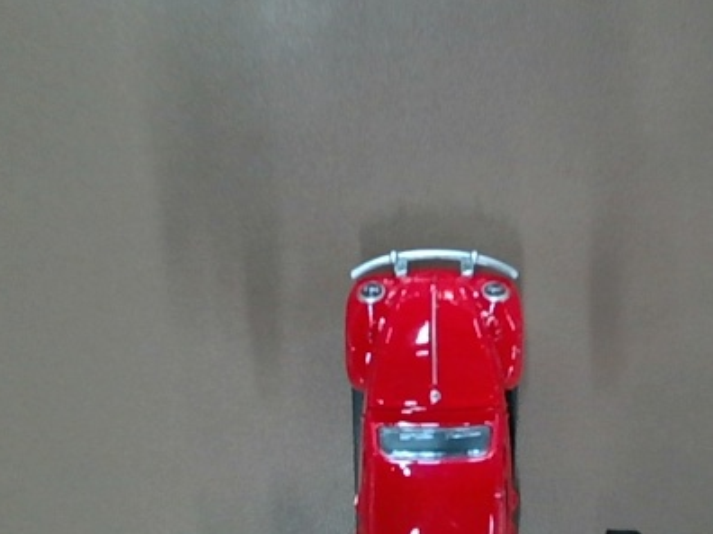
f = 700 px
What's the distance from my viewpoint to pixel x=229, y=105?
=> approx. 0.187 metres
What is the depth value of pixel x=699, y=338?
=> approx. 0.182 metres
In three-dimensional space, how far apart are the toy located at x=433, y=459 and pixel x=699, y=338?
=> approx. 0.084 metres
is pixel x=368, y=196 further away than 0.1 metres from cam
=> yes
Could you work out the distance between pixel x=229, y=105 and pixel x=182, y=227?
=> approx. 0.035 metres
